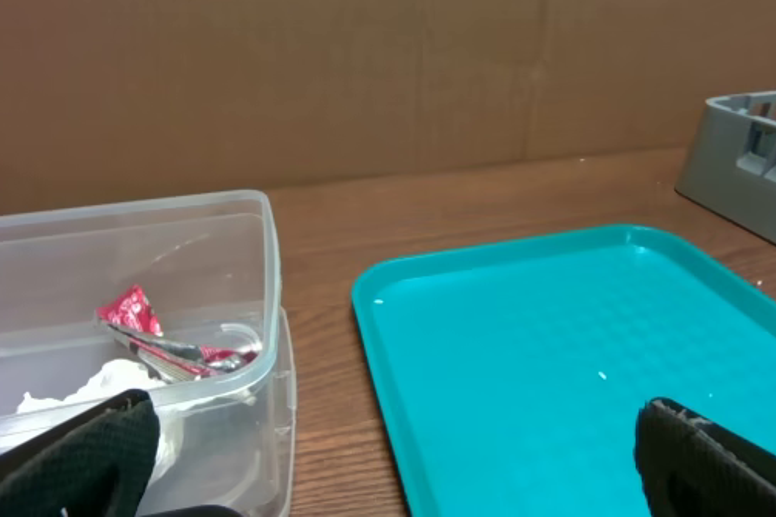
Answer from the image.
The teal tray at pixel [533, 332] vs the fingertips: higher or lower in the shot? Higher
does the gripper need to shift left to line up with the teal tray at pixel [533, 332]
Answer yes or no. No
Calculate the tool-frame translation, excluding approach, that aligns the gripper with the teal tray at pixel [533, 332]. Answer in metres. Right: 0.098 meters, down: 0.149 meters
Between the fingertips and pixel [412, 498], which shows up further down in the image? Pixel [412, 498]
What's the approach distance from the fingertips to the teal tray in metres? 0.229 meters
